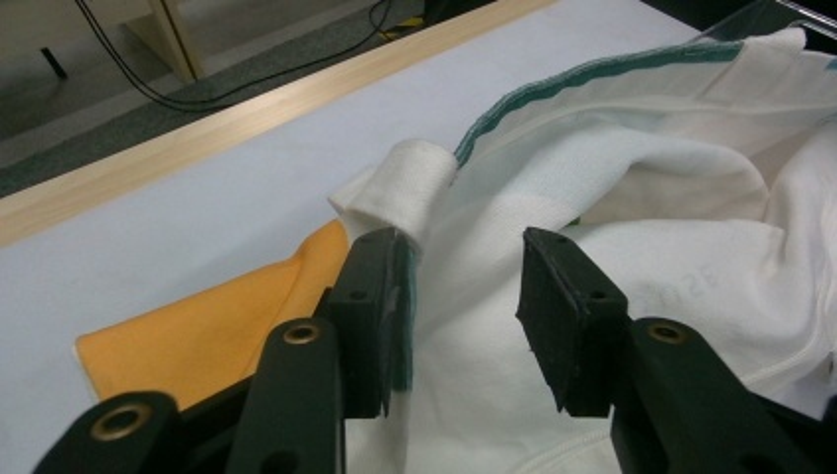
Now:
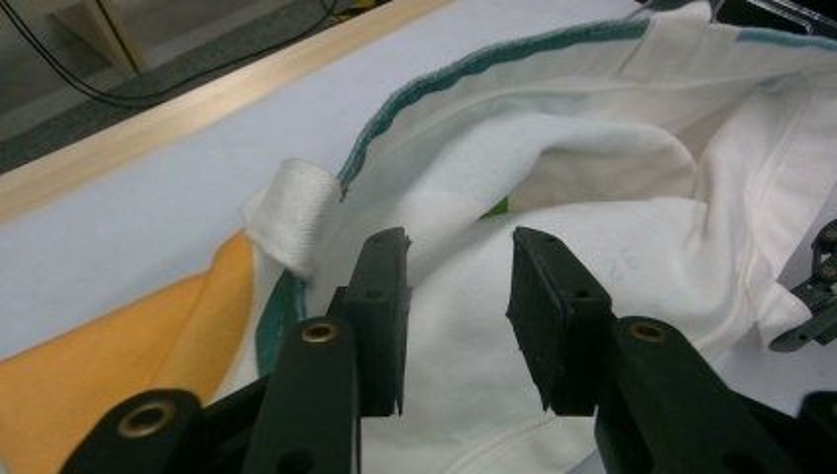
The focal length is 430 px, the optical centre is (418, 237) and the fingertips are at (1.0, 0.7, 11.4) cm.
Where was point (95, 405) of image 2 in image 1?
[195, 375]
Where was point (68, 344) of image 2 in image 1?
[163, 316]
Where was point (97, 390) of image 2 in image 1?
[194, 361]
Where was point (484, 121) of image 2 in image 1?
[574, 132]
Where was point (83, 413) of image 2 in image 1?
[183, 381]
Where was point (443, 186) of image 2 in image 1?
[535, 191]
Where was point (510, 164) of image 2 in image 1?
[601, 175]
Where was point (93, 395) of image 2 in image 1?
[191, 366]
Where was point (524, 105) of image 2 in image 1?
[607, 120]
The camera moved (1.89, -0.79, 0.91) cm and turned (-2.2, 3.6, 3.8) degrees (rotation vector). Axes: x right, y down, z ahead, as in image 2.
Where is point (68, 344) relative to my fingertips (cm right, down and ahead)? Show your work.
Same point in image 1: (163, 316)
Lens distortion: small
Without the rotation = (163, 316) rotated by (2.2, -3.6, -3.8) degrees = (133, 320)
Parallax in x = 133 - 68 = 65 px
Pixels from centre = 133 - 418 = -285 px
Depth = (focal length × move right - pixels from centre × move ahead) / parallax = (430 × 1.89 - (-285) × 0.91) / 65 = (812.7 - (-259.35)) / 65 = 1072.05 / 65 = 16.5 cm
Right of the camera ≈ -13.6 cm
Down from the camera ≈ 4.2 cm
From the fingertips = (right, down, depth) - fingertips = (-13.6, 4.2, 16.5) - (1.0, 0.7, 11.4) = (-14.6, 3.5, 5.1) cm
Between the fingers? no
